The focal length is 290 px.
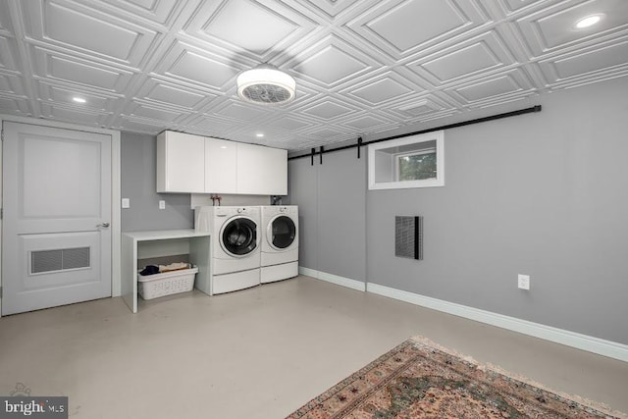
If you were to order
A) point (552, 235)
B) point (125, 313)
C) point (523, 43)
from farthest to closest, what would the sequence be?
point (125, 313), point (552, 235), point (523, 43)

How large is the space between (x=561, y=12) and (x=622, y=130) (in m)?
1.40

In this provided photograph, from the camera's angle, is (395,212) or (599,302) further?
(395,212)

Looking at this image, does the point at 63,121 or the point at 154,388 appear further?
the point at 63,121

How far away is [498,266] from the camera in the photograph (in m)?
2.90

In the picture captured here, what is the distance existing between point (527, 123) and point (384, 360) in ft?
8.12

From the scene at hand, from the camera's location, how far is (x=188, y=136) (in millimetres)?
3932

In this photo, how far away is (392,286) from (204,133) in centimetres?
321

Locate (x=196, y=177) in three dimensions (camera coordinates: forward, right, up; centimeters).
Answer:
(403, -160, 44)

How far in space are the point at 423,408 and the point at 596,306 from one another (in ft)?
6.02

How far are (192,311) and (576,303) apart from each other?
3.67 m

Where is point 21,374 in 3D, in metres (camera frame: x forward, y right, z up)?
(2.02, -2.01, -1.13)

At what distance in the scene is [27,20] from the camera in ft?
5.15

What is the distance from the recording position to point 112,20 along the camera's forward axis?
5.21 feet

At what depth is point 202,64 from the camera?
2.06 m

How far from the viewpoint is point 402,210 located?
367cm

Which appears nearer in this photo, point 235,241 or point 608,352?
point 608,352

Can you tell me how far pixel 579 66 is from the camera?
209cm

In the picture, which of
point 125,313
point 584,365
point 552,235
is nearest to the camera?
point 584,365

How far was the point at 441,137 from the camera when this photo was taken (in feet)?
10.9

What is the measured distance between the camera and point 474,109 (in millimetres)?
3027

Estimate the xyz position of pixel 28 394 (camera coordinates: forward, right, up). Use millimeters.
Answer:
(1805, -1747, -1137)

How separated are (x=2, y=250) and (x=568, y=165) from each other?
18.3 ft
